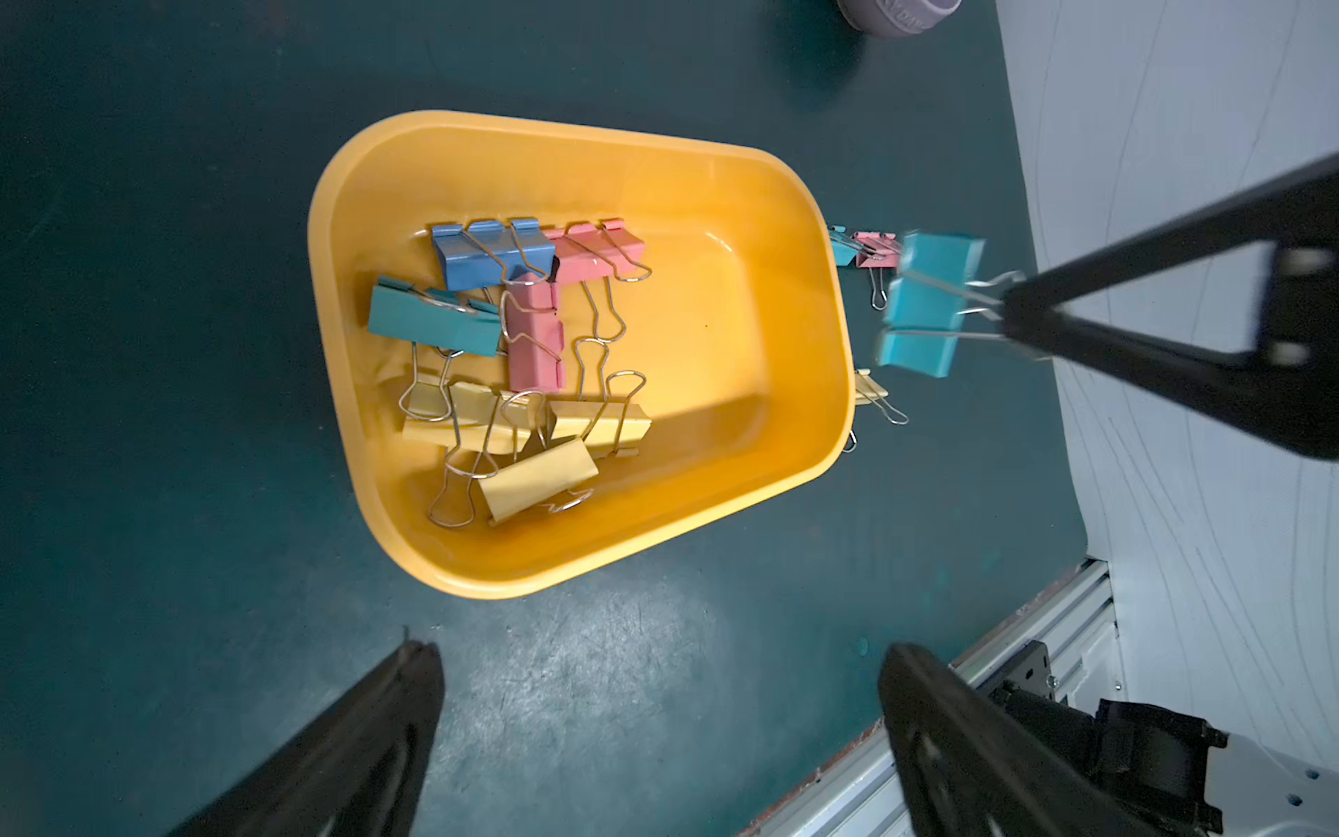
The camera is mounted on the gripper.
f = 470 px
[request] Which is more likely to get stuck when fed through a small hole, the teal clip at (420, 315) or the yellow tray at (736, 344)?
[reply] The yellow tray
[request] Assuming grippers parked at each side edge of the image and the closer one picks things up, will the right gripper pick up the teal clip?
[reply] No
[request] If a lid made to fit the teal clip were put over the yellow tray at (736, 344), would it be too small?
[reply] Yes
